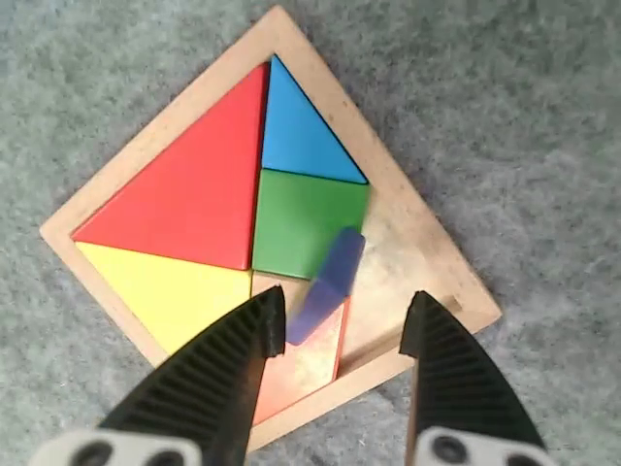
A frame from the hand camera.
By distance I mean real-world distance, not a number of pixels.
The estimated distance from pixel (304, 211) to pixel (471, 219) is 5.6 centimetres.
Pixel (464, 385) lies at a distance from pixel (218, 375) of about 5.1 centimetres.
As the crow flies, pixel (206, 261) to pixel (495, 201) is 10.4 centimetres.
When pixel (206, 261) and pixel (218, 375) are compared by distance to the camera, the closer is pixel (218, 375).
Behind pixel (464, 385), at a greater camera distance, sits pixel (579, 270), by 5.5 centimetres.
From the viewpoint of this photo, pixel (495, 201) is 14.4 centimetres away.
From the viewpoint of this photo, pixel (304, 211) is 15.3 centimetres away.
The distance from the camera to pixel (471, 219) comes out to 14.8 centimetres.
